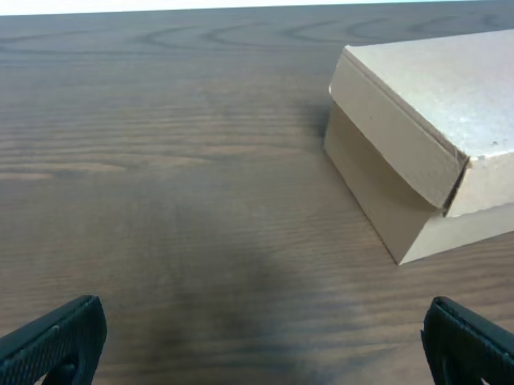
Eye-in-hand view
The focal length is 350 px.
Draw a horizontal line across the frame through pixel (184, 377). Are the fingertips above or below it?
above
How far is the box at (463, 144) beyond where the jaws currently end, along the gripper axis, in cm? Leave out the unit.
9.7
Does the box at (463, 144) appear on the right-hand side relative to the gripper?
yes
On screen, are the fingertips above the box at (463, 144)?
no
